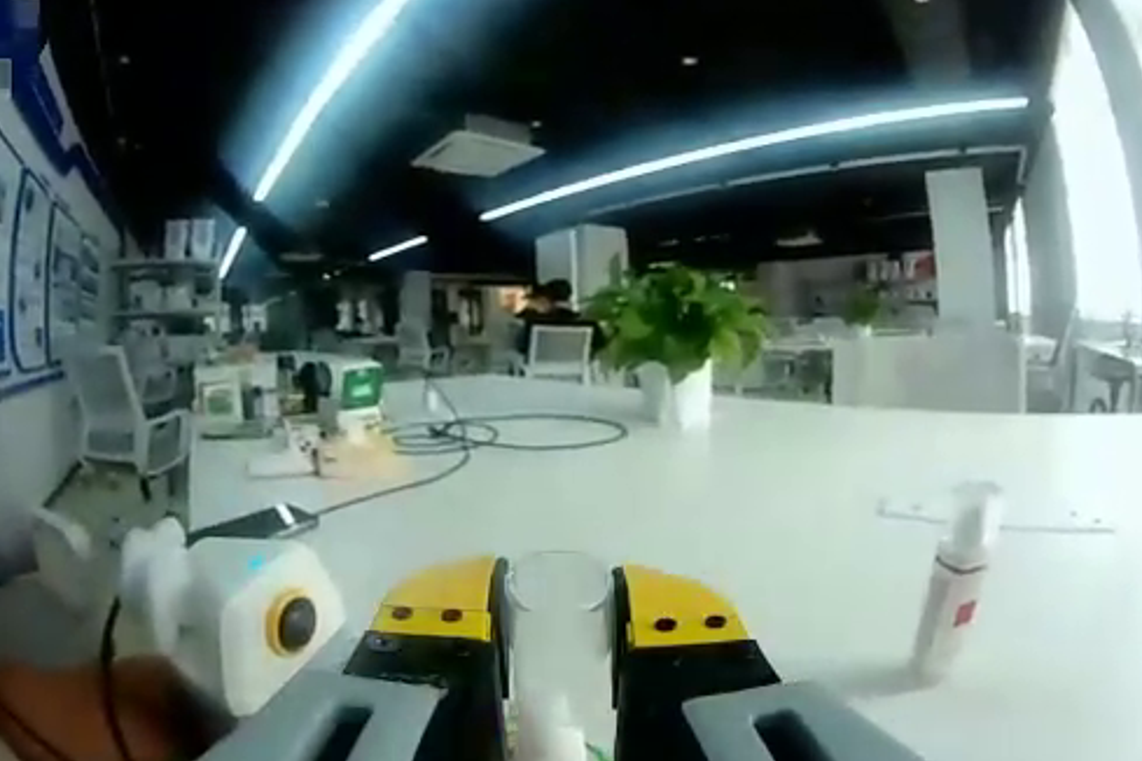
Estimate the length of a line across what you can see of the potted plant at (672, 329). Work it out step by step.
True size ≈ 23.1 cm
Edges: (638, 377), (712, 275)
Size in the image = √((712 − 638)² + (377 − 275)²) = 126 px
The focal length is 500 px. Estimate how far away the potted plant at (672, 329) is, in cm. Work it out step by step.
Distance from the camera = focal length × true size / size in the image = 500 × 23.1 / 126 = 91.7 cm
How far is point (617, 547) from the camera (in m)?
0.437
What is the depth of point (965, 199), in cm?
328.0
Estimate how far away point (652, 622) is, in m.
0.078
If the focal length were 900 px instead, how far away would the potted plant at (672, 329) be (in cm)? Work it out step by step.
Distance from the camera = focal length × true size / size in the image = 900 × 23.1 / 126 = 165.0 cm
